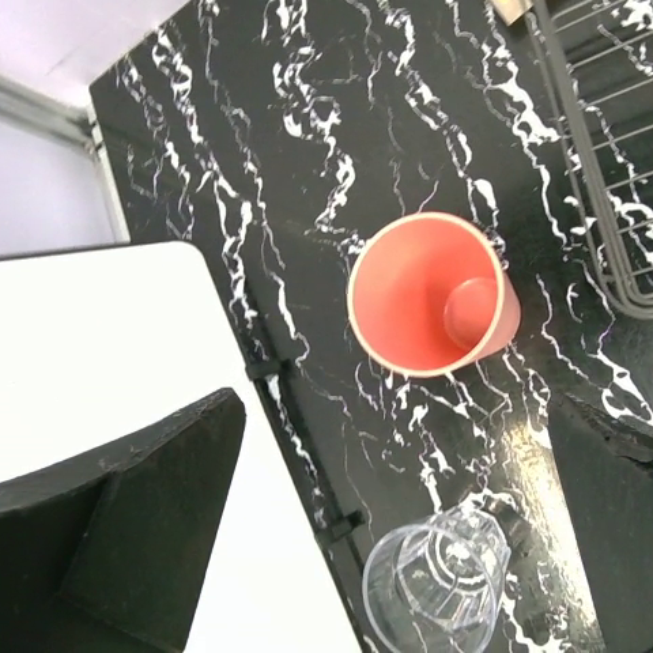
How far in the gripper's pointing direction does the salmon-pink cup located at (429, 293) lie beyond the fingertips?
Looking down the gripper's axis, the fingertips are behind the salmon-pink cup located at (429, 293) by 187 mm.

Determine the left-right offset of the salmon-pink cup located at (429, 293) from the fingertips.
To be in line with the salmon-pink cup located at (429, 293), the fingertips should slide 19 mm right.

